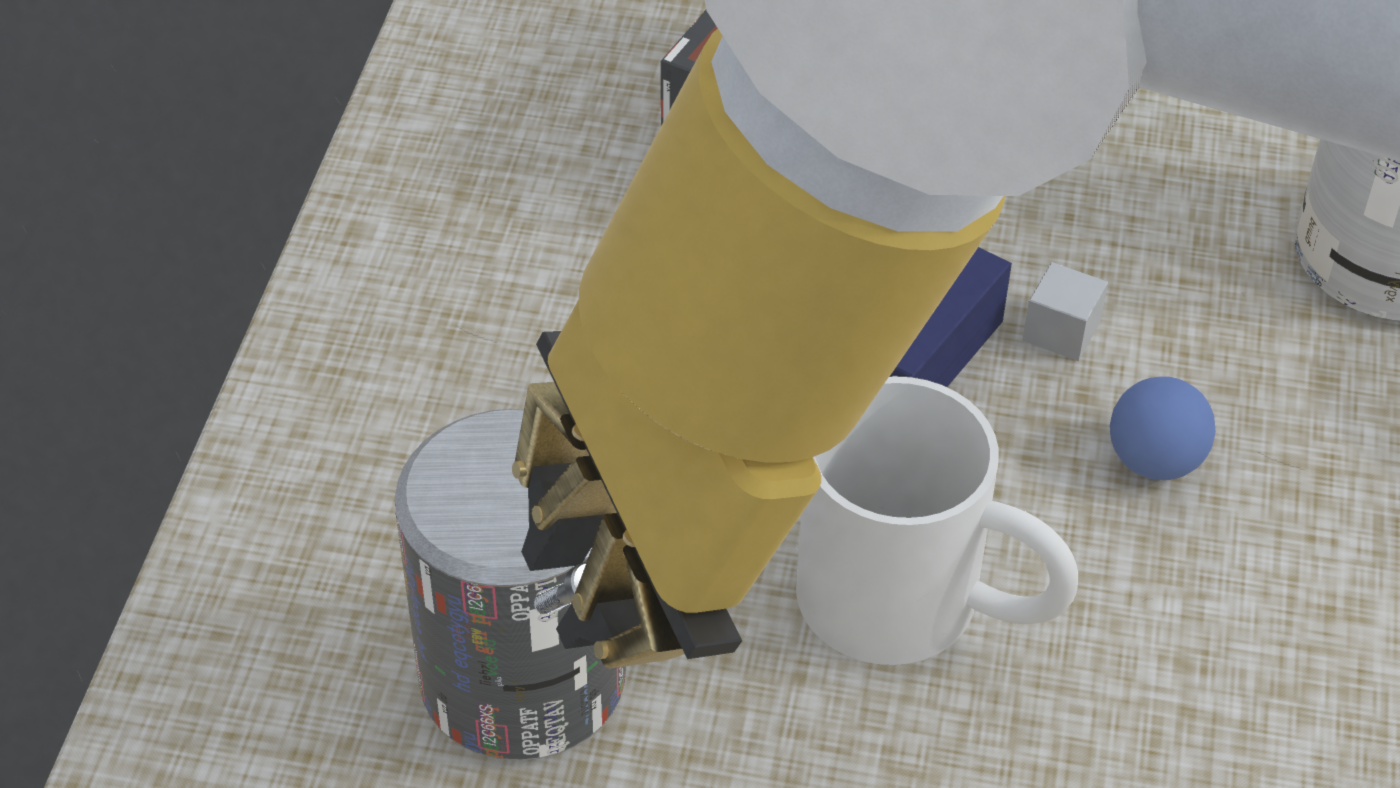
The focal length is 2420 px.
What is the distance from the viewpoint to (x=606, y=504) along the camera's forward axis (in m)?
0.634

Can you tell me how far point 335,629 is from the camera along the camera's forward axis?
2.898ft

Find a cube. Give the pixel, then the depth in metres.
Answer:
(1064, 311), 0.959 metres

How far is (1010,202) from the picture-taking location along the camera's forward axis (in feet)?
3.393

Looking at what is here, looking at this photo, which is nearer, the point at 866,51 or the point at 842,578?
the point at 866,51

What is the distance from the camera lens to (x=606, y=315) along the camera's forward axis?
551 millimetres

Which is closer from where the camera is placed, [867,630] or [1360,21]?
[1360,21]

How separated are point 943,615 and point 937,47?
431 mm

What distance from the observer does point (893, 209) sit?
502 millimetres

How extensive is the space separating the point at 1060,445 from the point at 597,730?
0.223m

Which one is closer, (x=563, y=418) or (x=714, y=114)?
(x=714, y=114)

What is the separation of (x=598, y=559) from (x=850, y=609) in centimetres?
26.0

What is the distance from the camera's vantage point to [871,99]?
475 mm

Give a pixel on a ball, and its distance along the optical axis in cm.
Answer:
(1162, 428), 90.5 cm

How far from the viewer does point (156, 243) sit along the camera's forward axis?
207.3 cm

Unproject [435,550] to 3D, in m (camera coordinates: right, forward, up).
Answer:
(-0.084, 0.770, -0.050)

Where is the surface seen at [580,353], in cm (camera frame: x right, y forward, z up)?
(-3.0, 60.9, 1.0)

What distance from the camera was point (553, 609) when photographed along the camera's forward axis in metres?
0.653

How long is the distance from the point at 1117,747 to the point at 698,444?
0.355 metres
